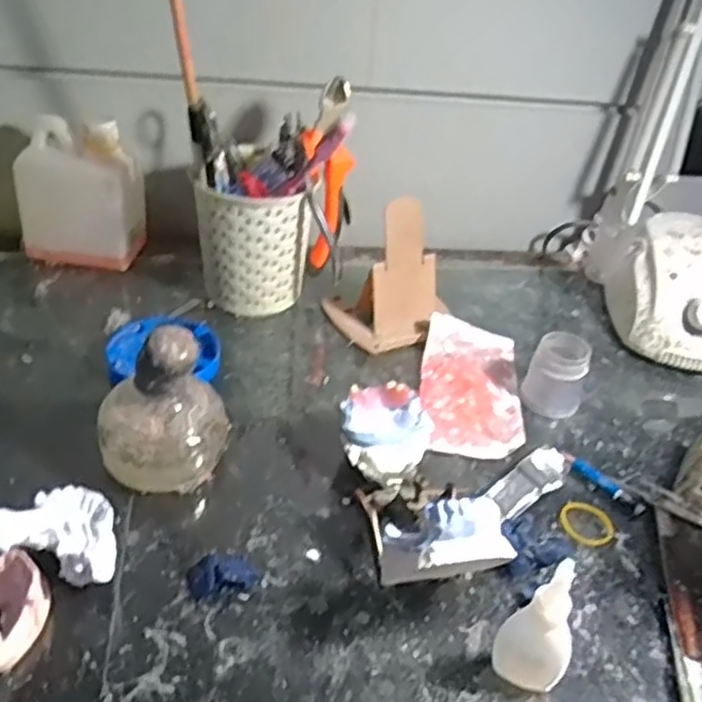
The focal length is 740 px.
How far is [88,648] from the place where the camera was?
369 mm

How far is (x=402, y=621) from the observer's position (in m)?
0.399

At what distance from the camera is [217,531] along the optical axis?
0.438 metres

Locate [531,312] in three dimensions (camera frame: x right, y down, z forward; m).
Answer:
(0.161, -0.034, 0.657)

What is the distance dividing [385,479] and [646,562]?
164 mm

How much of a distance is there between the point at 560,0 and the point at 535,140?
0.152 metres

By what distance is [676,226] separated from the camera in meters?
0.627

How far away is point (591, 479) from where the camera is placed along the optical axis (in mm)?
490

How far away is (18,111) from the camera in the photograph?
2.060ft

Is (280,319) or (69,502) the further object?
(280,319)

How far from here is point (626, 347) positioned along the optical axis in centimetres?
62.0

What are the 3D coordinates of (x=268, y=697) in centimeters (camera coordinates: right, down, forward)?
(-4.0, 16.9, 36.0)

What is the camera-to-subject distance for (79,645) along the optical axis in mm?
370

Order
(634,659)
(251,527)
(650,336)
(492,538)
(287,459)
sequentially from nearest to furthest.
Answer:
1. (492,538)
2. (634,659)
3. (251,527)
4. (287,459)
5. (650,336)

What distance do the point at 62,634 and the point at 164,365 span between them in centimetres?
14.7

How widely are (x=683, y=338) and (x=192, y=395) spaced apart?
38.7 cm

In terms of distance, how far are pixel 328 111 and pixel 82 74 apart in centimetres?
21.5

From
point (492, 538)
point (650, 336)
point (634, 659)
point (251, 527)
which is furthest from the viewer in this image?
point (650, 336)

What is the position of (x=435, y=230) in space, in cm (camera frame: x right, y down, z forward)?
(9.0, -12.8, 78.5)

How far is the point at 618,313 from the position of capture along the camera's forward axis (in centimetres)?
64.4

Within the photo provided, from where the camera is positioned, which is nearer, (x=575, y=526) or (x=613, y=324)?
(x=575, y=526)

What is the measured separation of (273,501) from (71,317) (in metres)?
0.250
